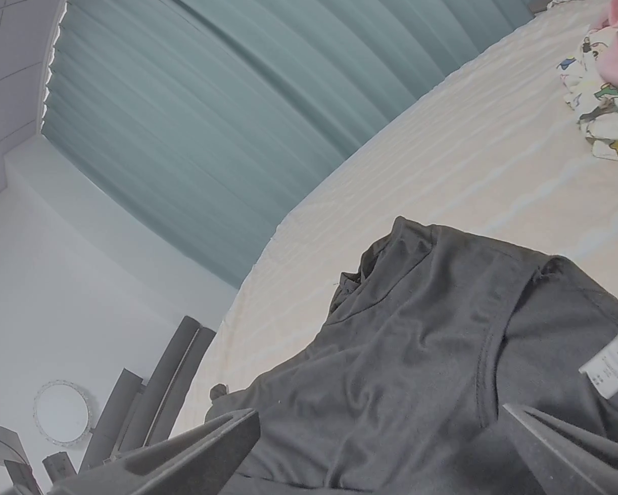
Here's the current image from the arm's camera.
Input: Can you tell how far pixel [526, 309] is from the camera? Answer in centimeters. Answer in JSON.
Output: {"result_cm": 12.0}
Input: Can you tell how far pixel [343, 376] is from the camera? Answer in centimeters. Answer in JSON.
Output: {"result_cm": 21.5}
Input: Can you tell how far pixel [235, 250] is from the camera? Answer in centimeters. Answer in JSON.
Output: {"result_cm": 223.1}
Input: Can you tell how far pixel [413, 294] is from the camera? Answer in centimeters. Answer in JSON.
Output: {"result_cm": 21.3}
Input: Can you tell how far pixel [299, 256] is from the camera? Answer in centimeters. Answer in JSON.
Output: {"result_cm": 68.0}
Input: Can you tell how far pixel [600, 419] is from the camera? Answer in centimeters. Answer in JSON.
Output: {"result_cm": 5.2}
